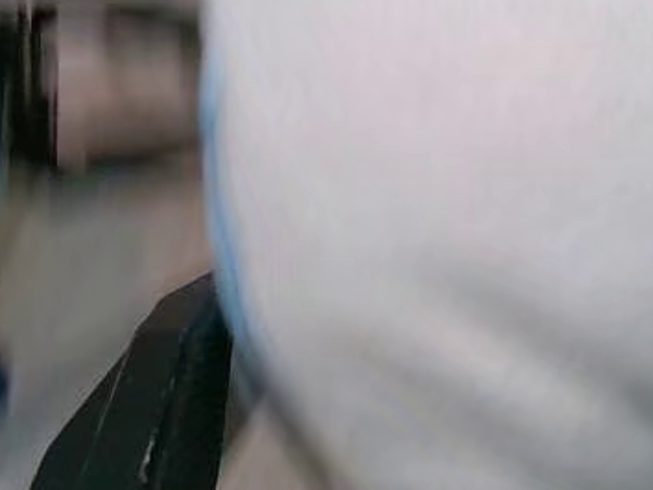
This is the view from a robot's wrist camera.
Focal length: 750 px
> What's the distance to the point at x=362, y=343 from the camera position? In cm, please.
8.2 cm
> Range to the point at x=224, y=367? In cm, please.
8.6 cm
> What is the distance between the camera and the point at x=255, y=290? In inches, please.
3.6 in
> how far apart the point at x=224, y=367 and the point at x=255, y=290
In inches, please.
0.4 in
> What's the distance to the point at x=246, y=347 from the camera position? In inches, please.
3.7 in
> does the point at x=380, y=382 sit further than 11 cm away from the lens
no
